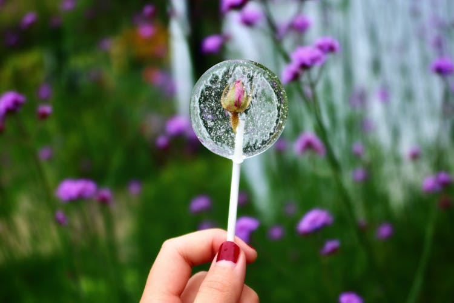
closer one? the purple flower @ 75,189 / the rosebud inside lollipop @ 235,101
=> The rosebud inside lollipop is the nearer one.
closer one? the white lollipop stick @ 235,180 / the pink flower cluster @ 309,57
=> The white lollipop stick is the nearer one.
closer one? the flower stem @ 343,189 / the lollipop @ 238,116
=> The lollipop is the nearer one.
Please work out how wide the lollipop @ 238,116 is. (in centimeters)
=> About 5.2cm.
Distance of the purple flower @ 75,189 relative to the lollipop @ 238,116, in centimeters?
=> Looks like 32.5cm.
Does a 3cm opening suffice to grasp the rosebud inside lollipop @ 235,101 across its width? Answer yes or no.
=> yes
